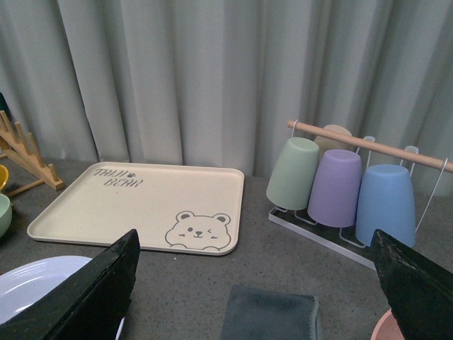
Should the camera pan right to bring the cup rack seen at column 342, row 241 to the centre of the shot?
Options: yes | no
yes
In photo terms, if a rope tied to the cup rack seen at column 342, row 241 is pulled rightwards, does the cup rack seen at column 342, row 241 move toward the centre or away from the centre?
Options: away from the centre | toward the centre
away from the centre
